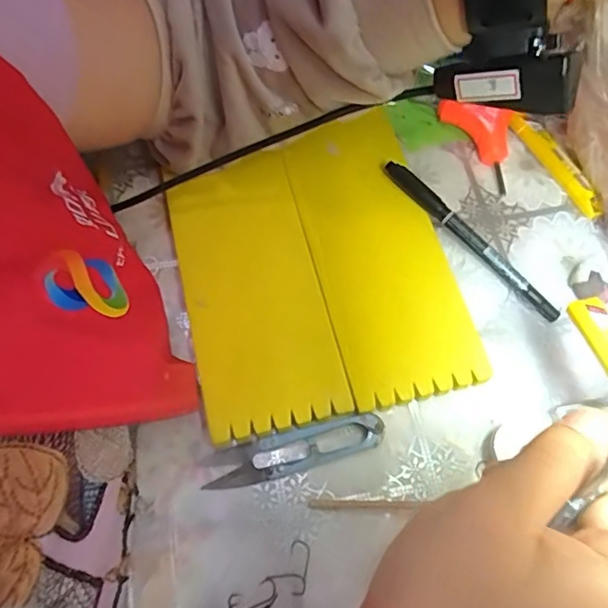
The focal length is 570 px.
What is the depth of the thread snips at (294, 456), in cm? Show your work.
Edges: (203, 485), (381, 440)
Actual span ≈ 10.0 cm
Span in pixels = √((381 − 203)² + (485 − 440)²) = 184 px
Distance = focal length × actual span / span in pixels = 570 × 10.0 / 184 = 31.0 cm
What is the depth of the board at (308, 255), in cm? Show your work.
Edges: (306, 133), (379, 409)
Actual span ≈ 17.7 cm
Span in pixels = √((379 − 306)² + (409 − 133)²) = 285 px
Distance = focal length × actual span / span in pixels = 570 × 17.7 / 285 = 35.4 cm
